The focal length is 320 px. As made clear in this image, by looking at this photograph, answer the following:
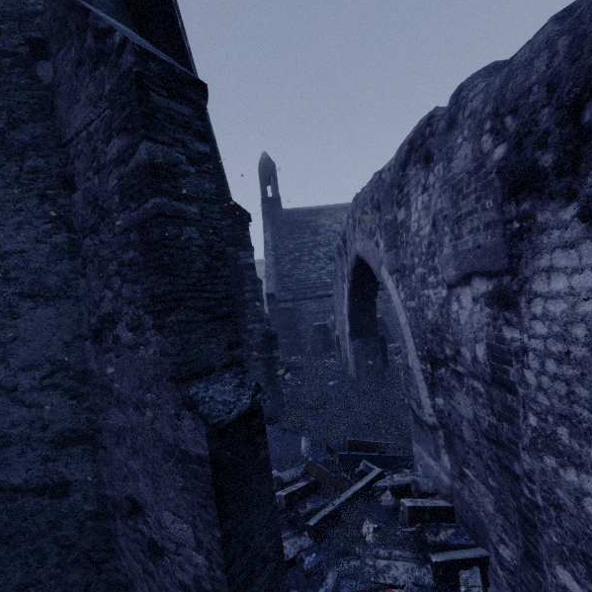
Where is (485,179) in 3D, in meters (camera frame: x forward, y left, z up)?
(2.30, -1.38, 0.85)

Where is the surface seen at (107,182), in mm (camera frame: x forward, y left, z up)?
(2753, 1643, 989)

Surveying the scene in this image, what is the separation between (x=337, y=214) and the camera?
21.7m

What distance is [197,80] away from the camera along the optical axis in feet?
9.06

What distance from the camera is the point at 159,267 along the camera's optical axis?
7.95 feet

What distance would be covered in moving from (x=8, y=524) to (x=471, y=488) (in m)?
4.63

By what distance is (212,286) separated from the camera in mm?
2694

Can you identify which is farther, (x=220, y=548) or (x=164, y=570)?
(x=164, y=570)

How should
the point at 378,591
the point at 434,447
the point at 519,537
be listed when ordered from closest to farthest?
the point at 519,537 → the point at 378,591 → the point at 434,447

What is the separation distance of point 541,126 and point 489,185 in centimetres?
51

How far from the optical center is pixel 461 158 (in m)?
2.59

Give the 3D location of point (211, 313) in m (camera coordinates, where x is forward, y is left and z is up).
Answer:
(2.64, 0.70, -0.15)

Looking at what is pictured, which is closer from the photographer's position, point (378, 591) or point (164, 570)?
point (164, 570)

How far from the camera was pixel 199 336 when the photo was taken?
8.24 ft

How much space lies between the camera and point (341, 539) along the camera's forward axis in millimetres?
3487

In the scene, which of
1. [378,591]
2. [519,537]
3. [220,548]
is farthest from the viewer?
[378,591]

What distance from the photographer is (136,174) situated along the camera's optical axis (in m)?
2.48

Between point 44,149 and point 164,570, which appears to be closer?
point 164,570

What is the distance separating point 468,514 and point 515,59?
391 centimetres

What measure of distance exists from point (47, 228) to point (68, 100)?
1231 millimetres

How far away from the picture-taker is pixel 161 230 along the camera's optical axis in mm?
2381

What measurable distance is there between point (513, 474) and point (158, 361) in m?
2.89

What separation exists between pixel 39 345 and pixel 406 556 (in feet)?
14.2
